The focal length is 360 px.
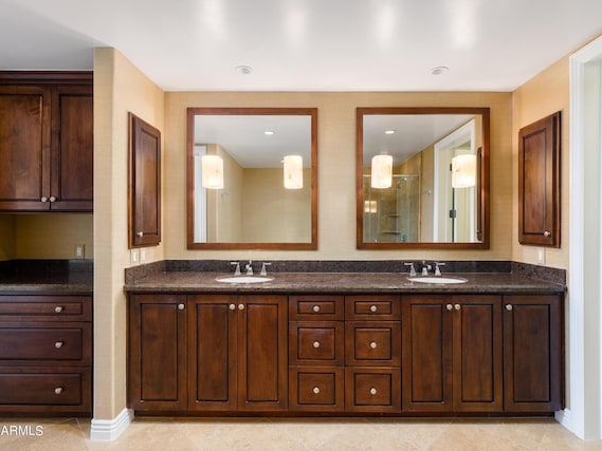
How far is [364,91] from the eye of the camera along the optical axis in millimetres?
2995

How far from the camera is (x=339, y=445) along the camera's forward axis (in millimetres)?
2202

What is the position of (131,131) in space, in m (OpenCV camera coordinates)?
(-1.15, -0.64, 2.50)

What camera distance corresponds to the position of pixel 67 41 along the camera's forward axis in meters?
2.27

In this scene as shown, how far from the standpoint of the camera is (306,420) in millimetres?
2463

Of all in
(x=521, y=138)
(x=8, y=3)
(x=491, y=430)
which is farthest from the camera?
(x=521, y=138)

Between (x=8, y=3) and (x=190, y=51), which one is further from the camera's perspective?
(x=190, y=51)

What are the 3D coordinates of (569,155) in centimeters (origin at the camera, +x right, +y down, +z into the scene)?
(174, -45, 233)

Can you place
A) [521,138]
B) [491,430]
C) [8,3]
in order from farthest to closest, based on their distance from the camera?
[521,138]
[491,430]
[8,3]

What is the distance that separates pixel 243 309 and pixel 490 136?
7.89 ft

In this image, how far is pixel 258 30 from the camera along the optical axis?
2.10m

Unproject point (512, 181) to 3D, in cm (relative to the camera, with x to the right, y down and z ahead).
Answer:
(174, -37, 298)

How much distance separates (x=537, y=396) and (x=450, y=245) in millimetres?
1189

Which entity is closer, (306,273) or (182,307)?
(182,307)

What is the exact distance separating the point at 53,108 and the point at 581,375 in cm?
399

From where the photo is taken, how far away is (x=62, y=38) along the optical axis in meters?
2.23

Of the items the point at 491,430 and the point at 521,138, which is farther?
the point at 521,138

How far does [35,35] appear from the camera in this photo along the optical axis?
7.22ft

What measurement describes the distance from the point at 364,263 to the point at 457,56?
64.5 inches

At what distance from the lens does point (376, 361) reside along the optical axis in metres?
2.42

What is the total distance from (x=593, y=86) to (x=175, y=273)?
3208mm

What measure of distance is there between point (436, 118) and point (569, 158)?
1.01 meters

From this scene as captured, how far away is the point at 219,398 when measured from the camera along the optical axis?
2.44m
